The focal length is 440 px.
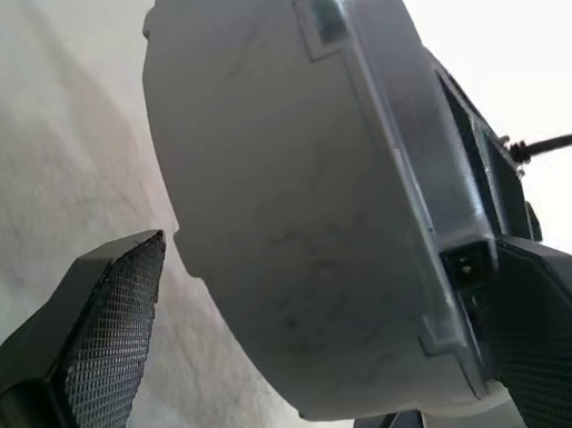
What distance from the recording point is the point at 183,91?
0.251ft

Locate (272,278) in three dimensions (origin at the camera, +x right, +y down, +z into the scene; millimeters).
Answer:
(-2, 11, 77)

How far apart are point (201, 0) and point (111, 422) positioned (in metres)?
0.076

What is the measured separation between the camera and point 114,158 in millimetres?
177

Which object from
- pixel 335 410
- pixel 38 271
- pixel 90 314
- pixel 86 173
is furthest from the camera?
pixel 86 173

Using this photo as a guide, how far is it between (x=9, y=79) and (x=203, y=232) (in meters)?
0.107

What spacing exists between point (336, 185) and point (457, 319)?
3.1 centimetres

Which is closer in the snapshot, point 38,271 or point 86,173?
point 38,271

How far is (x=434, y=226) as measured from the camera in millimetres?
75

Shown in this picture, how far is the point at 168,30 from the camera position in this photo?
79mm

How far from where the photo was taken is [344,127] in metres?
0.069

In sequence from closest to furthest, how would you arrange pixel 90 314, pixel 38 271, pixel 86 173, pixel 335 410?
pixel 90 314 < pixel 335 410 < pixel 38 271 < pixel 86 173

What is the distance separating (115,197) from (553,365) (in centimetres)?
15.0

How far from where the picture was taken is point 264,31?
73mm

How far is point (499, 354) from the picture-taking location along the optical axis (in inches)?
3.35

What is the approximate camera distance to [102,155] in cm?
17.0

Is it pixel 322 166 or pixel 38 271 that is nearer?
pixel 322 166

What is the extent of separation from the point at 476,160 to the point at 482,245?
24 millimetres

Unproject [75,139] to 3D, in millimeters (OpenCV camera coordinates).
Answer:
(-78, -28, 157)

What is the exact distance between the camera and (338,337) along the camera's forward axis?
0.256 feet

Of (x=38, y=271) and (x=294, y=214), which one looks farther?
(x=38, y=271)

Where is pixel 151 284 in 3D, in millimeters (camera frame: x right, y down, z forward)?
(-30, 15, 95)

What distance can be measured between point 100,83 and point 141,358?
0.142 meters
